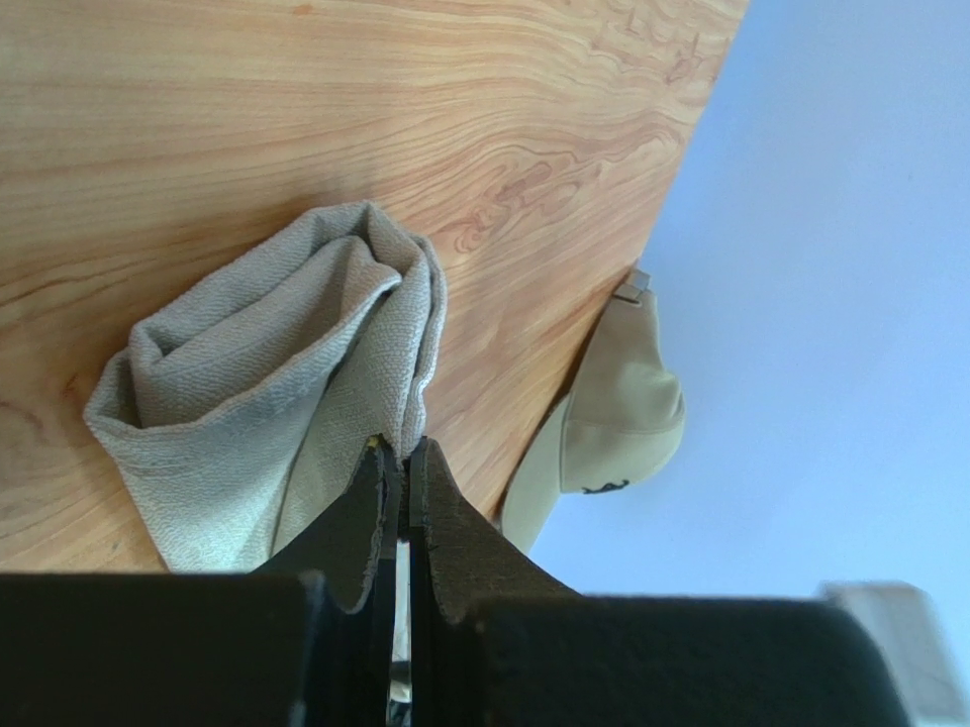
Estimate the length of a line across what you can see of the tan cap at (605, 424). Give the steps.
True span ≈ 10.8 cm
Opposite edges: (561, 400), (668, 459)
Span in the image = √((668 - 561)² + (459 - 400)²) = 122 px
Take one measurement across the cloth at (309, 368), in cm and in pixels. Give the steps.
True span ≈ 8.1 cm
Opposite edges: (129, 490), (443, 279)
Span in the image = √((443 - 129)² + (490 - 279)²) = 378 px
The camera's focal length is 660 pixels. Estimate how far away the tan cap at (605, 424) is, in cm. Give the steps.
Depth = focal length × true span / span in the image = 660 × 10.8 / 122 = 58.4 cm
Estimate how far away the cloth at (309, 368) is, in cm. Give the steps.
Depth = focal length × true span / span in the image = 660 × 8.1 / 378 = 14.1 cm
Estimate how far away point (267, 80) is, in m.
0.128
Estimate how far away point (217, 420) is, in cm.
12.8
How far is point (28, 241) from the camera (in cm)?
10.2
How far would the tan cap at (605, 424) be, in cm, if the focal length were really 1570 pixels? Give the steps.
Depth = focal length × true span / span in the image = 1570 × 10.8 / 122 = 139.0 cm
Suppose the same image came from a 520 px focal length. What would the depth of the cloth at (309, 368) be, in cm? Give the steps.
Depth = focal length × true span / span in the image = 520 × 8.1 / 378 = 11.1 cm
